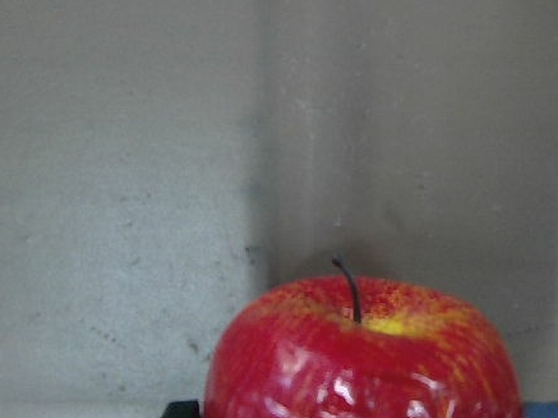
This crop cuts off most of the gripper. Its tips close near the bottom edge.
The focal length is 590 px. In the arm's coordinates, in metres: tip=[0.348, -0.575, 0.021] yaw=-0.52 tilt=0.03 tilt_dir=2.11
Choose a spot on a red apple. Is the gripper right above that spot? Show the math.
Red apple: at (396, 407)
Where the gripper would land: (379, 414)
Offset right in the picture ≈ 0.002 m
Offset up in the picture ≈ 0.018 m
Picture right, in the arm's axes = (cos(yaw), sin(yaw)) = (cos(-0.52), sin(-0.52)) = (0.868, -0.497)
Picture up, in the arm's axes = (-sin(yaw), cos(yaw)) = (0.497, 0.868)
Move = offset right × picture right + offset up × picture up = 0.002 × (0.868, -0.497) + 0.018 × (0.497, 0.868) = (0.011, 0.015) m
Goal = tip + move = (0.348, -0.575) + (0.011, 0.015) = (0.359, -0.560) m
Length of the move = √(0.011² + 0.015²) = 0.019 m
Lined up (within 0.02 m)? 0.019 < 0.02, so yes
